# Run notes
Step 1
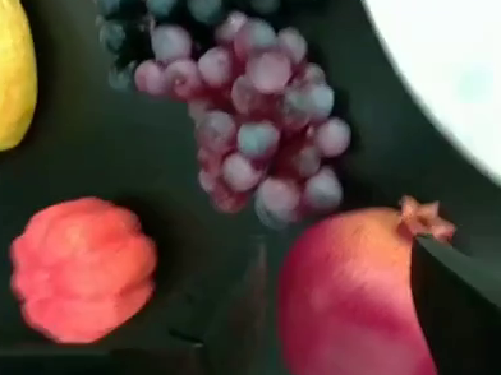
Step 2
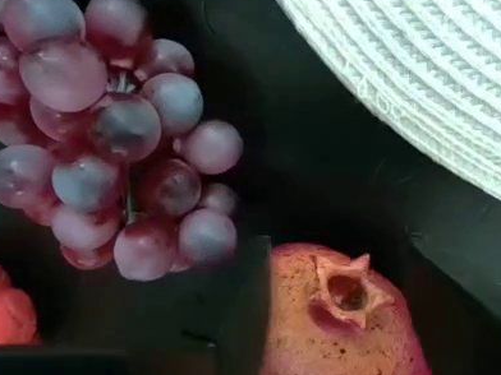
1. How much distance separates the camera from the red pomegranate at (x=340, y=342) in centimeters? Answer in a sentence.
It's roughly 9.3 centimeters from the lens.
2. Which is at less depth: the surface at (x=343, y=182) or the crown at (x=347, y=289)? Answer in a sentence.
The crown at (x=347, y=289) is nearer the lens.
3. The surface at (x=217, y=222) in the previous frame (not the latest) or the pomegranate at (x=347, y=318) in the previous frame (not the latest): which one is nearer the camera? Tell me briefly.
the pomegranate at (x=347, y=318) in the previous frame (not the latest)
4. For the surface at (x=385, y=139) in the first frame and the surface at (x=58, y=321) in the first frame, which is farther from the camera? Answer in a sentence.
I'd go with the surface at (x=58, y=321) in the first frame.
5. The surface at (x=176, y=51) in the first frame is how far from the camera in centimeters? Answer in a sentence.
The camera is 19.4 centimeters from the surface at (x=176, y=51) in the first frame.
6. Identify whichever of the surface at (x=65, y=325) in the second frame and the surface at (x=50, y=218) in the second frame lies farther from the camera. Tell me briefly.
The surface at (x=65, y=325) in the second frame, by depth.
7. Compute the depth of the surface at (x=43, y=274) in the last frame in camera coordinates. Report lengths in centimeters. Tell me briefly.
Somewhere near 21.4 centimeters.
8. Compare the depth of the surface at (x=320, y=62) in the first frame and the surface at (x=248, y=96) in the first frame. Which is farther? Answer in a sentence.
I think the surface at (x=320, y=62) in the first frame.
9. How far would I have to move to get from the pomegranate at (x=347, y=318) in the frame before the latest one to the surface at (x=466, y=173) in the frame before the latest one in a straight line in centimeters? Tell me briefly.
approx 9.3 centimeters
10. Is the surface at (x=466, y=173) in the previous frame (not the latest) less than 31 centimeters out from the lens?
Yes.
